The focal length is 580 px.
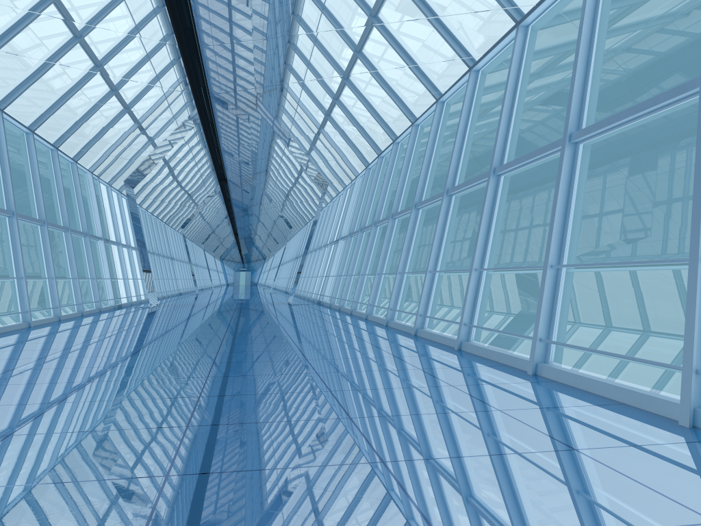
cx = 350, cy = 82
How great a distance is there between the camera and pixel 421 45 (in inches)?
346

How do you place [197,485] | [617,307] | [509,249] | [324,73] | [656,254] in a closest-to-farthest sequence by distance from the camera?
[197,485]
[324,73]
[509,249]
[617,307]
[656,254]

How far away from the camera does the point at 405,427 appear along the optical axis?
345 cm

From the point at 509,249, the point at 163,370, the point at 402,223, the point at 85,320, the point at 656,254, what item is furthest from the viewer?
the point at 656,254

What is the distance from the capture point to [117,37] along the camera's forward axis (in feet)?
23.6

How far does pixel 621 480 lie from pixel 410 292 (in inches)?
888

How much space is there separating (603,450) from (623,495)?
668 mm

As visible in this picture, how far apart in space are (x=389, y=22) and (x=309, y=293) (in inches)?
616

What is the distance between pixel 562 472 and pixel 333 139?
459 inches

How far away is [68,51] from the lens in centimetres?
809

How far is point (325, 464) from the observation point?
278 cm

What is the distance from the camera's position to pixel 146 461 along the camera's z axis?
2867 millimetres

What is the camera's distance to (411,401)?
418 cm

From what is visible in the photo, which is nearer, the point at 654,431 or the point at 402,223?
the point at 654,431

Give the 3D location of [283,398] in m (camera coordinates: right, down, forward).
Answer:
(-0.50, 2.36, 4.32)

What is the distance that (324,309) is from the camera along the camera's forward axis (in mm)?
16741

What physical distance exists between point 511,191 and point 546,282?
27.8 metres

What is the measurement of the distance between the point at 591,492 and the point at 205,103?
27.1 ft

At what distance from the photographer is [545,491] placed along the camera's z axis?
240cm

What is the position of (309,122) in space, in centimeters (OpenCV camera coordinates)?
(-86, 84, 1204)

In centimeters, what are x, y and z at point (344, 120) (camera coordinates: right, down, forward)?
(-13, 81, 1246)

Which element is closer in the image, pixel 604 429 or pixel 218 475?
pixel 218 475
